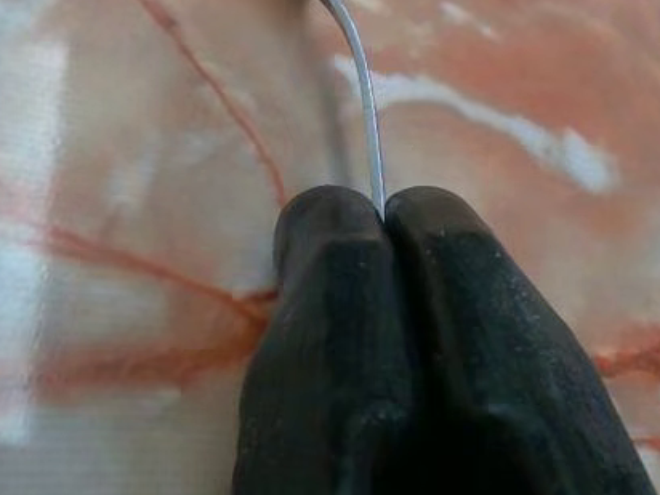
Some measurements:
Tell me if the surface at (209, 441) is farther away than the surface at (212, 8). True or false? false
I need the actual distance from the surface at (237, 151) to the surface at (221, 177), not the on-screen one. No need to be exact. about 6 mm
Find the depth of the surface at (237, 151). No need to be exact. about 108 mm
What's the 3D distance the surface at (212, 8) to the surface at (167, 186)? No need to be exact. about 39 mm
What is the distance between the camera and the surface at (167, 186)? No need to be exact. about 100 mm
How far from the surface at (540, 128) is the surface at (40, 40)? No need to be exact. about 108 mm
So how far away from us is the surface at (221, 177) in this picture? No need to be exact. about 105 mm
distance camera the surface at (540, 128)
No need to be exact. about 150 mm
